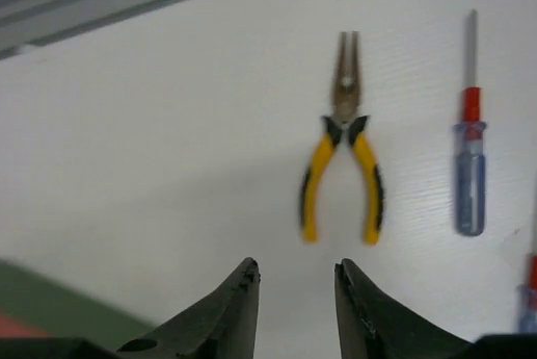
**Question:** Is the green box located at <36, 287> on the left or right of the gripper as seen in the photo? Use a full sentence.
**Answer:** The lateral correction needed for the green box located at <36, 287> is to the left.

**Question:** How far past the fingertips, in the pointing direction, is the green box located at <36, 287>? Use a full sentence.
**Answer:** Along the tool axis, the green box located at <36, 287> sits beyond the tool tip by 9.6 cm.

